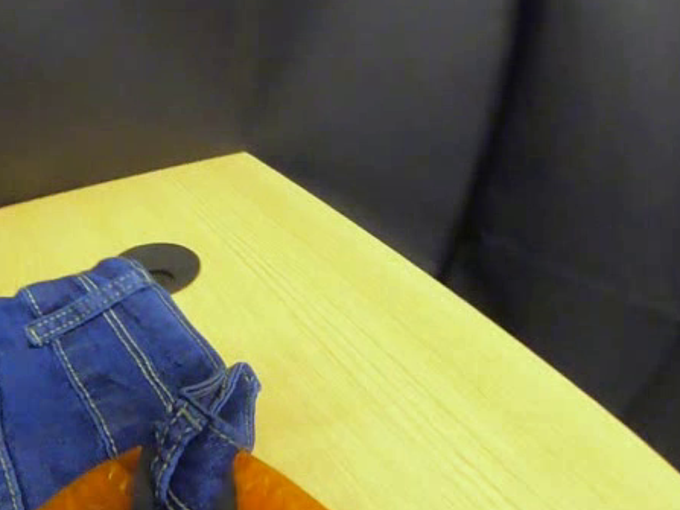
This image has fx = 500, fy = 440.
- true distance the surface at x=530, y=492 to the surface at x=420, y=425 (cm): 6.2
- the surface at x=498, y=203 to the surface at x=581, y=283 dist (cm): 13.2
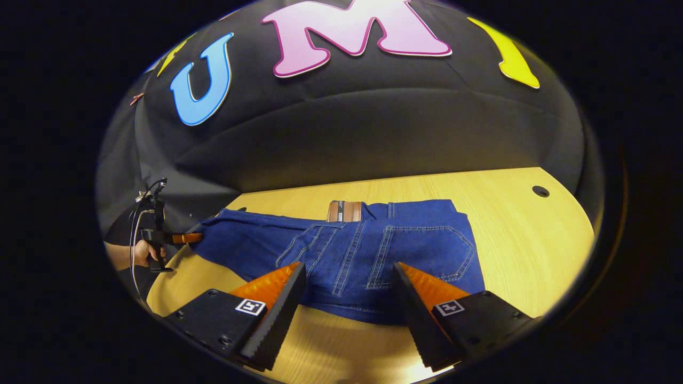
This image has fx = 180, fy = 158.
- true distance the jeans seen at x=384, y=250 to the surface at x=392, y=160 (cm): 26.9
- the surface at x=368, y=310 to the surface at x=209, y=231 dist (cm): 50.2
